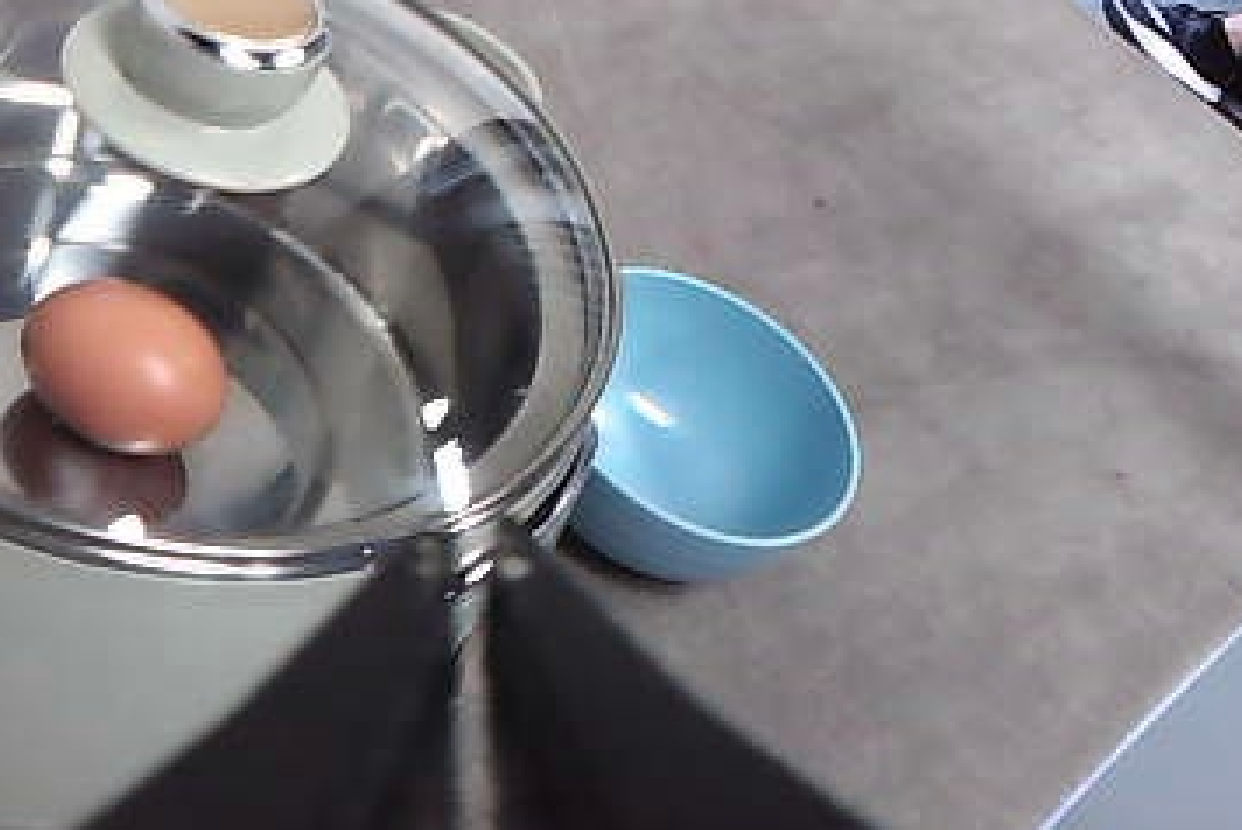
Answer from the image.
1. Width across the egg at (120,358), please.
5.8 centimetres
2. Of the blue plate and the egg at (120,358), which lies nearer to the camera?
The egg
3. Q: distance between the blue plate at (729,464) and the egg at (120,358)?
23.7 centimetres
